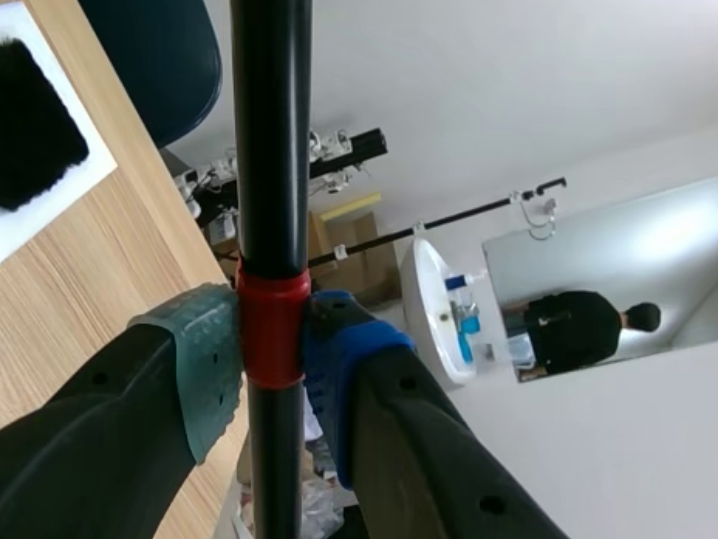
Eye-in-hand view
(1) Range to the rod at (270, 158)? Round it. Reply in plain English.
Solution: It's 0.1 metres away.
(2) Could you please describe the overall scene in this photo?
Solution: The view is tilted and shows a gripper beside a black rod with a red band, next to a light wood surface. In the background there are pale walls, a white sink with toiletries, cardboard boxes and a rack with clear plastic clips. A mirror above the sink reflects someone in dark clothing.
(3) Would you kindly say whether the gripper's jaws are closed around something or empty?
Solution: The gripper's jaws are closed around the red-banded part of a black rod.
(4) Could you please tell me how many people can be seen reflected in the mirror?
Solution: One person can be seen reflected in the mirror.
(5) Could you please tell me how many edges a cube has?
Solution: A cube has twelve edges.
